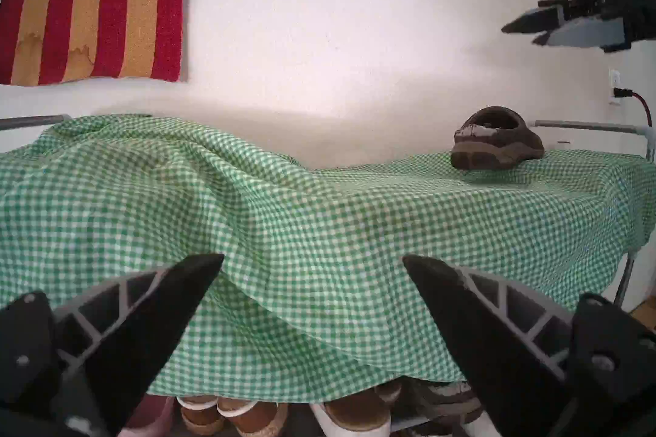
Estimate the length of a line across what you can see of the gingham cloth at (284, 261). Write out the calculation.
Actual span ≈ 18.0 cm
Opposite edges: (274, 400), (293, 159)
Span in pixels = sqrt((293 - 274)^2 + (400 - 159)^2) = 242 px
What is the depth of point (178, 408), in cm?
31.6
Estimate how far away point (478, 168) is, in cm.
36.0
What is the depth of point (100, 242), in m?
0.161
